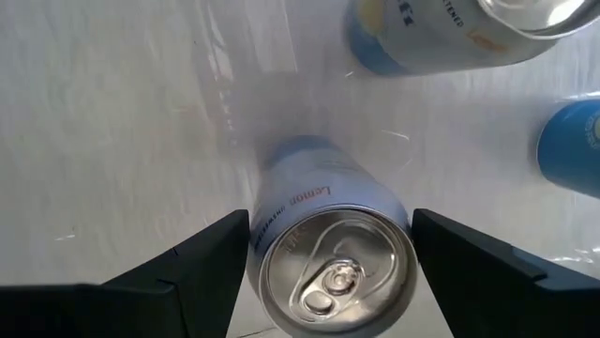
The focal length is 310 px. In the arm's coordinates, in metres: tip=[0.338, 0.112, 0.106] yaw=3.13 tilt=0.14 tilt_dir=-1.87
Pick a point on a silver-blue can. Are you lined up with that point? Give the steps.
Silver-blue can: at (569, 137)
Where the gripper would land: (333, 221)
Error right in the picture ≈ 0.172 m
Error up in the picture ≈ 0.019 m
Picture right, in the arm's axes = (cos(yaw), sin(yaw)) = (cos(3.13), sin(3.13)) = (-1.000, 0.012)
Picture up, in the arm's axes = (-sin(yaw), cos(yaw)) = (-0.012, -1.000)
Move = error right × picture right + error up × picture up = 0.172 × (-1.000, 0.012) + 0.019 × (-0.012, -1.000) = (-0.172, -0.017) m
Target = tip + move = (0.338, 0.112) + (-0.172, -0.017) = (0.166, 0.095) m
Length of the move = √((-0.172)² + (-0.017)²) = 0.173 m
Lined up (within 0.02 m)? 0.173 ≥ 0.02, so no
